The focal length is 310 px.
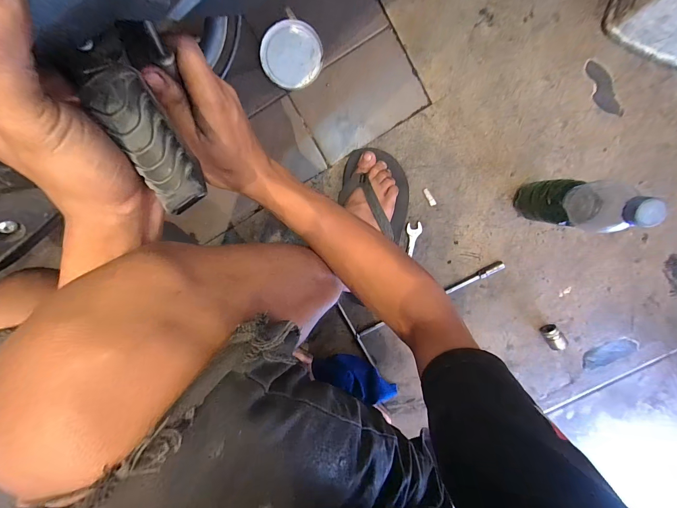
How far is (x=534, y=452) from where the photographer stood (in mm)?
211

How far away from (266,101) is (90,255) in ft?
1.41

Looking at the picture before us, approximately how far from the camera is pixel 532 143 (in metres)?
0.55

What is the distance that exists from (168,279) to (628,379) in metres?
0.86

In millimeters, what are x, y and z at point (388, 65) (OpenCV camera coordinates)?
(85, -319, 524)

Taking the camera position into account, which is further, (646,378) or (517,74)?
(646,378)

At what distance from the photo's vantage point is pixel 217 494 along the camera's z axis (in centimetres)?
14.9

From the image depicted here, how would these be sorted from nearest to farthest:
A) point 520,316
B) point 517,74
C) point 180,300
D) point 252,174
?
point 180,300
point 252,174
point 517,74
point 520,316

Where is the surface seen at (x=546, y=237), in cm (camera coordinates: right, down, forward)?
(38.6, -3.0, 57.5)

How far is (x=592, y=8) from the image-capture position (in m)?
0.52

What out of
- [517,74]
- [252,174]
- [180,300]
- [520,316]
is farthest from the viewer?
[520,316]

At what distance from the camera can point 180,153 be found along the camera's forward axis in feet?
0.57

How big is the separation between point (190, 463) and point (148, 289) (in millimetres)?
79

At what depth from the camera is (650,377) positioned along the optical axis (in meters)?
0.61

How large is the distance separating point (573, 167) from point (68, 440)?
723 millimetres

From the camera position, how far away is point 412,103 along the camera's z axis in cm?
53.8

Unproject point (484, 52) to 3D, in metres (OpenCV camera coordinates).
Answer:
(0.248, -0.342, 0.526)

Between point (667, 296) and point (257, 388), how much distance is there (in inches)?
31.48

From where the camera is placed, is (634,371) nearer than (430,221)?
No

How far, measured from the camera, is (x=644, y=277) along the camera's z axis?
58.9 cm

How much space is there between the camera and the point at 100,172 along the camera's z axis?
156 mm

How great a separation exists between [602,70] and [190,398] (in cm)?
75.2

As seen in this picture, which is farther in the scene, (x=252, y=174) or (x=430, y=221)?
(x=430, y=221)
